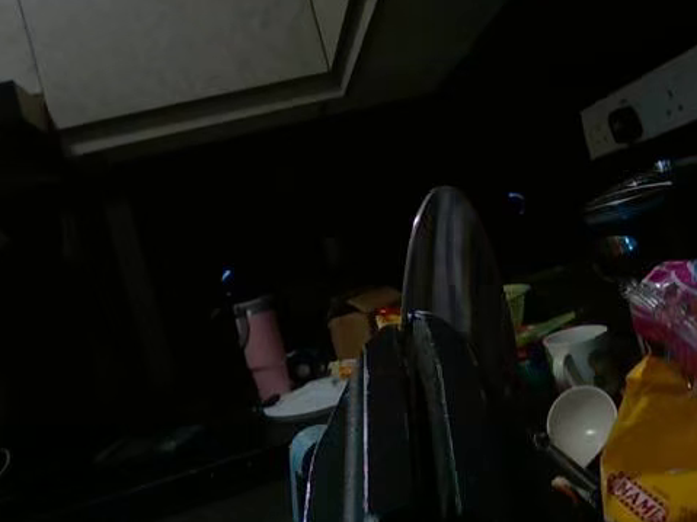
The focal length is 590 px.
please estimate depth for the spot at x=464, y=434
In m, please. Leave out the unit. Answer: 0.07
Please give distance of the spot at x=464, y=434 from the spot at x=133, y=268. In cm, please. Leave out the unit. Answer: 119
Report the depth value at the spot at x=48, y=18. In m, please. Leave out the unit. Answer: 0.93
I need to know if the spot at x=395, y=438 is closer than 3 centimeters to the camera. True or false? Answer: False.
